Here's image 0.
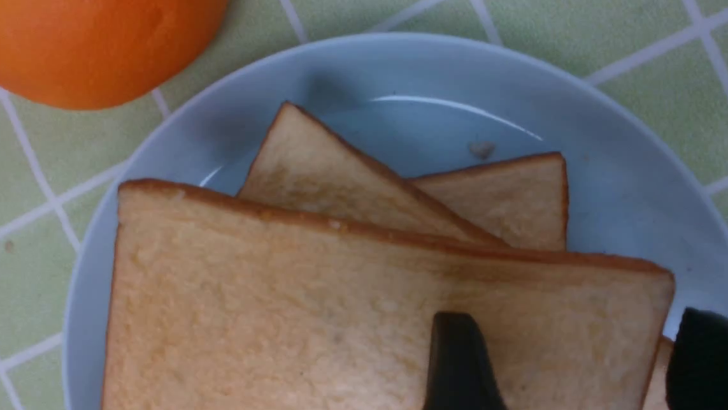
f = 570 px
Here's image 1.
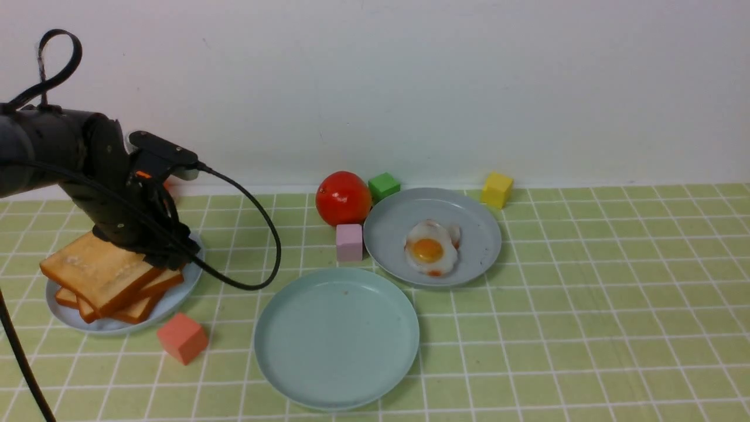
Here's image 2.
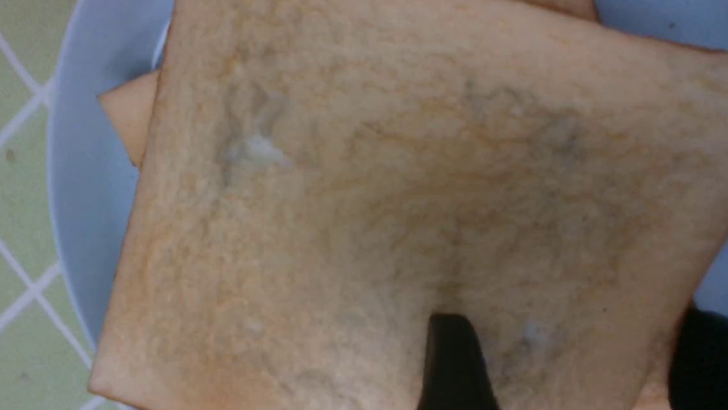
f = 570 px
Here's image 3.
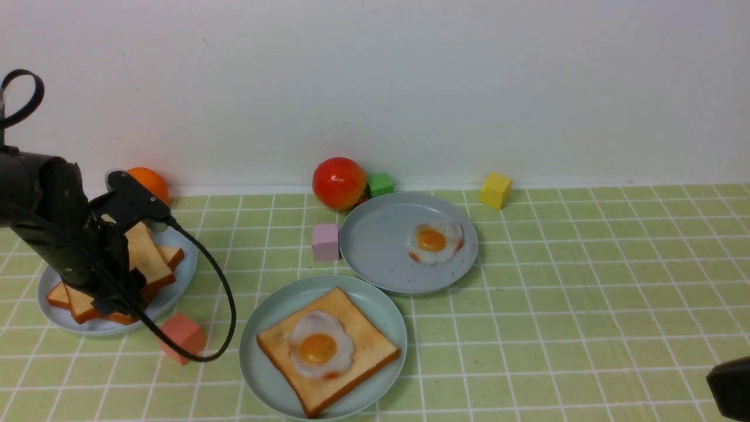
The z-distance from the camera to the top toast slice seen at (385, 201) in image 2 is five inches.
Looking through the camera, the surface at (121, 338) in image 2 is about five inches away.
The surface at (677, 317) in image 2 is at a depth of four inches.
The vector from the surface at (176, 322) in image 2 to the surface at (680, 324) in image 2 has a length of four inches.
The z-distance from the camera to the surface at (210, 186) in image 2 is five inches.
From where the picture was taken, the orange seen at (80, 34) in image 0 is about five inches away.
